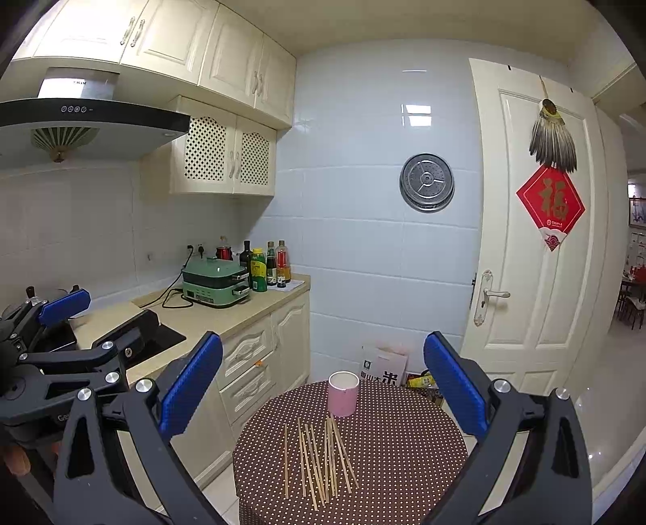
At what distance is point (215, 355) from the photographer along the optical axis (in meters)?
0.101

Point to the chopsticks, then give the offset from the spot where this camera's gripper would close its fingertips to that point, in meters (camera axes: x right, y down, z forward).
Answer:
(319,460), offset (-0.008, 0.400, 0.295)

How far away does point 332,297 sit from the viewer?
143.3 centimetres

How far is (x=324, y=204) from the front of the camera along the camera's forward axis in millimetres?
1346

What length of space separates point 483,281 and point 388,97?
40.10 inches

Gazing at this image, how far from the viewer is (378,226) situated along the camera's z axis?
1.248 meters

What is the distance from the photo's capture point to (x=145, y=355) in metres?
0.615

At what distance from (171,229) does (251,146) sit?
618 millimetres

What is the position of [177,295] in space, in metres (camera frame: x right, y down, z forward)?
(-0.772, 0.166, 1.160)

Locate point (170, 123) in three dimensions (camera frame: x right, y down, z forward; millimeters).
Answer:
(-481, -441, 584)

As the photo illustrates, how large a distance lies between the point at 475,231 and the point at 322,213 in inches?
32.16

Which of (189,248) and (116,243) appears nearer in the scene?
(116,243)

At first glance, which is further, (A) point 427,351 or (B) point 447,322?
(B) point 447,322

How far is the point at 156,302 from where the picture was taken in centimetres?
102.0

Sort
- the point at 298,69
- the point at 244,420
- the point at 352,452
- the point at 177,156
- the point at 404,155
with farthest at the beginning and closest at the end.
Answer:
the point at 298,69, the point at 404,155, the point at 244,420, the point at 177,156, the point at 352,452

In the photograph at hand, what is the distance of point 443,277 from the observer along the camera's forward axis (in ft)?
3.792

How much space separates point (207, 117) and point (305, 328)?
4.185ft

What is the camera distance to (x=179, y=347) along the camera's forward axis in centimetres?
70.4
